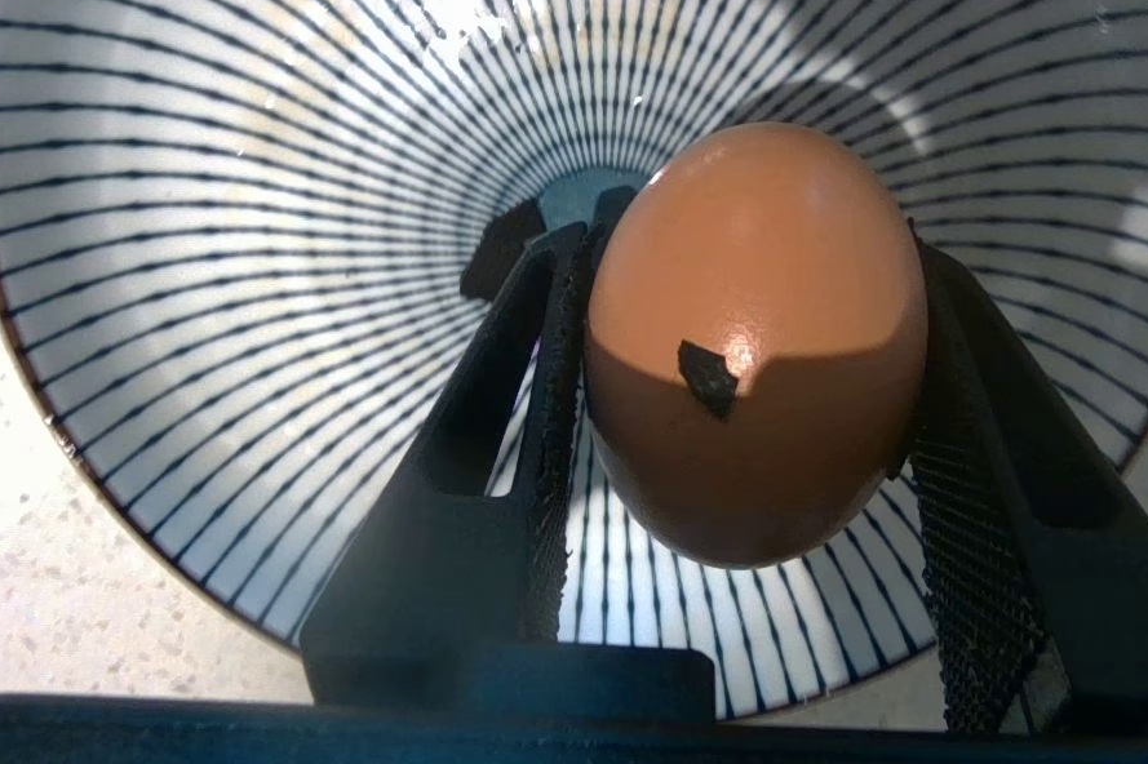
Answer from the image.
Prompt: If a curtain were drawn across the photo starting from the right edge, would the egg at pixel (759, 314) be hidden before the centre is?
Response: Yes

Prompt: If you cut the photo in half but wanted to keep the blue-striped dish at pixel (261, 127), which half would you throw away, left or right?
Response: Right

